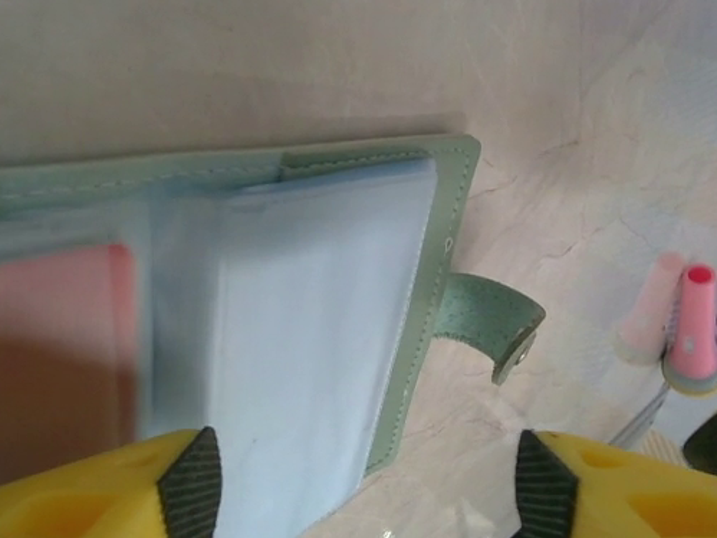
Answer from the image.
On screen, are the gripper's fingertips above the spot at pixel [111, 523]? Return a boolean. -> True
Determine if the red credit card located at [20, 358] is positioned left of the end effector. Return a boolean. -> True
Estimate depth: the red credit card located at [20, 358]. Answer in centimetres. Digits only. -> 8
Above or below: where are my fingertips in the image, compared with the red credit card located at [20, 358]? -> Below
